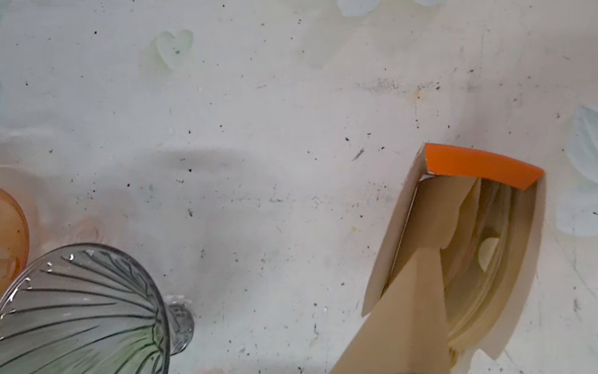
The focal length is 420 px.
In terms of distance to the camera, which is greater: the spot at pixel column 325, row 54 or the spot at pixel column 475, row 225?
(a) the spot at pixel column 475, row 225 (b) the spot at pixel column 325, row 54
(b)
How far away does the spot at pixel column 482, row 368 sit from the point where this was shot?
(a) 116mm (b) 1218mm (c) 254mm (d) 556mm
(c)
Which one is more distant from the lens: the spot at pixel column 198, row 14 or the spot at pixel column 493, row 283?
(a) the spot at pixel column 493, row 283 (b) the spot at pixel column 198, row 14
(b)
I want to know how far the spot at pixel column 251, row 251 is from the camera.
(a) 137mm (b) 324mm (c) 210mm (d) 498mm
(b)
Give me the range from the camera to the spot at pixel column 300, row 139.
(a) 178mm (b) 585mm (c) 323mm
(c)
